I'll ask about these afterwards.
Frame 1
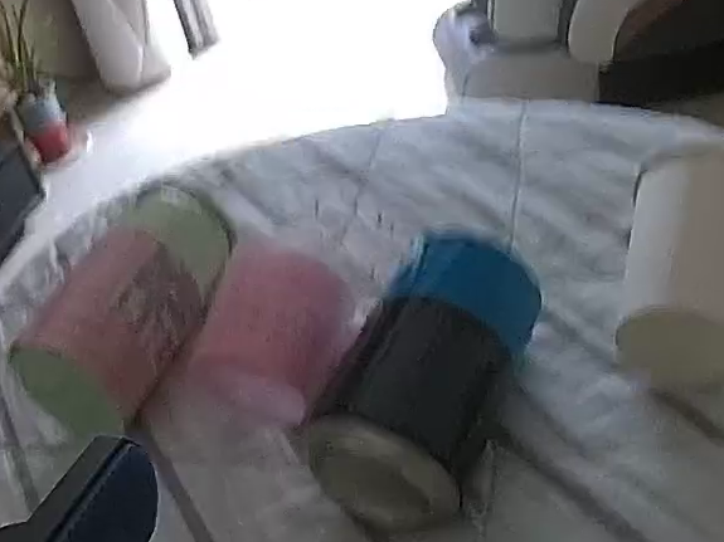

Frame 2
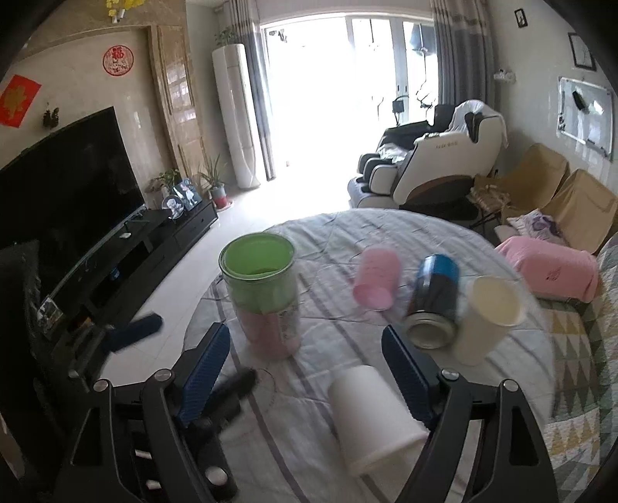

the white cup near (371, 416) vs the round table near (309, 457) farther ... The round table.
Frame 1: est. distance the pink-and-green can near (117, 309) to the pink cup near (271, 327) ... 0.078m.
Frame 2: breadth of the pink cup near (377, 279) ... 0.055m.
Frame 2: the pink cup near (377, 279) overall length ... 0.083m.
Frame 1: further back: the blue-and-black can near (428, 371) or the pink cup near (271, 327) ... The pink cup.
